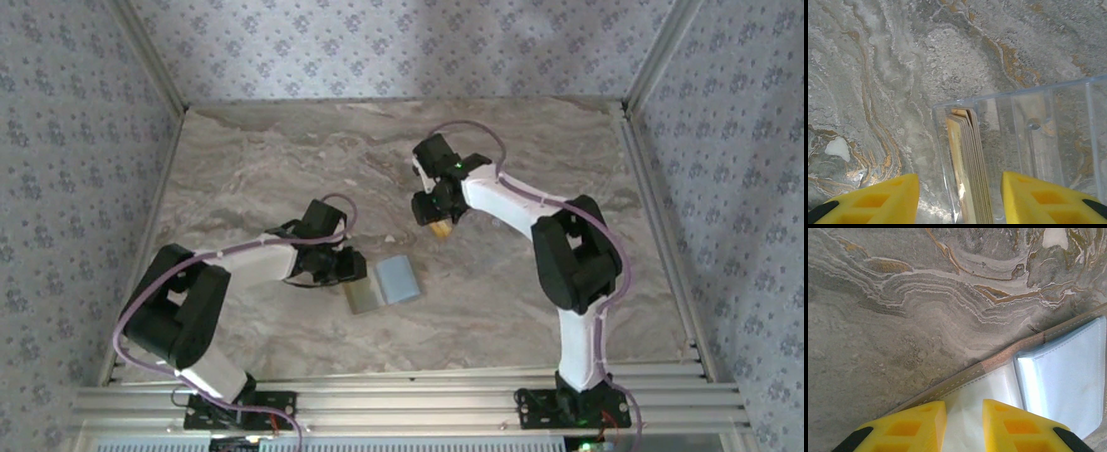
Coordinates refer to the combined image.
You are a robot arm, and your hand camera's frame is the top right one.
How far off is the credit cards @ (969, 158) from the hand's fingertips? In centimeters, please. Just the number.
1.4
